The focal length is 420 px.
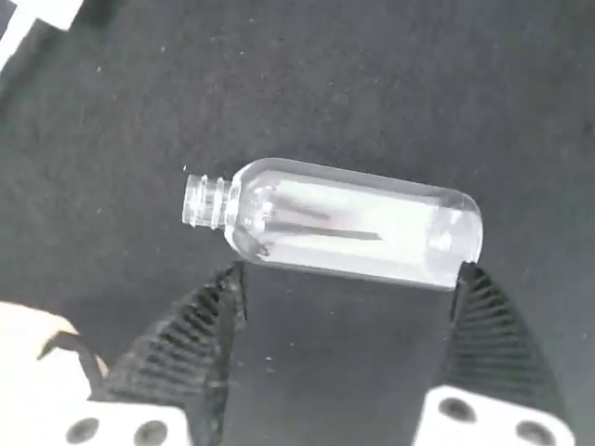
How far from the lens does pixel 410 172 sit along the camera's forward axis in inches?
7.41

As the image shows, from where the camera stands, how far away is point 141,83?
0.16 metres

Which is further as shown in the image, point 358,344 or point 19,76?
point 358,344

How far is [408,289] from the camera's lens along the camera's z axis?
215mm

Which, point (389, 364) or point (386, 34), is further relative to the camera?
point (389, 364)

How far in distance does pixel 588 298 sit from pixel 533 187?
7.8 cm

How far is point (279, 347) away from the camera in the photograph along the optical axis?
210 millimetres

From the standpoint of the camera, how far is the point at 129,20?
150 millimetres

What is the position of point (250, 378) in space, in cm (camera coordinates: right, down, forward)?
(-2.1, 8.1, 21.4)

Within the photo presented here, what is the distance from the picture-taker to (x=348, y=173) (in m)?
0.18

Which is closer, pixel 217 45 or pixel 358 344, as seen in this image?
pixel 217 45

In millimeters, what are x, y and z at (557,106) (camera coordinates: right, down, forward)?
(115, -49, 184)

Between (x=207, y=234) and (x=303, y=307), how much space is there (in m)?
0.06

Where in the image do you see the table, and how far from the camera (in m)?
(418,93), 0.175 m

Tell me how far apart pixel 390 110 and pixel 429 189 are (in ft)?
0.13

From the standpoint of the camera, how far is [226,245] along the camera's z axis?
18.5 centimetres

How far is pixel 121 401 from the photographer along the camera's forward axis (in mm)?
81

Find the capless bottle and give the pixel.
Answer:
[335,228]

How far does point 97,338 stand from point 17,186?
0.07m
